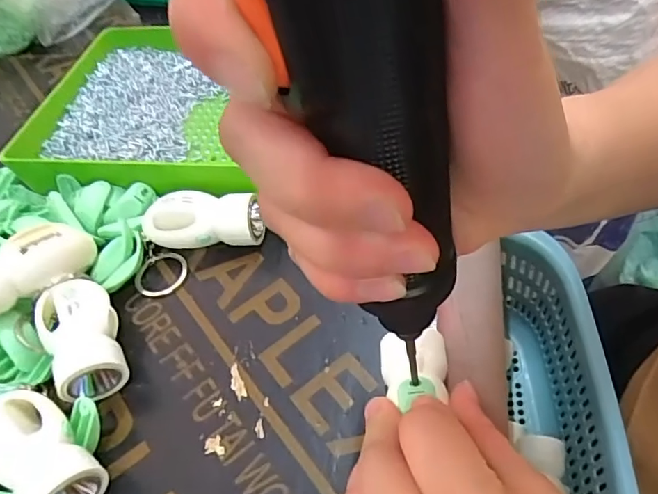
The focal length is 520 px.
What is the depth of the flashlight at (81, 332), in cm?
26.3
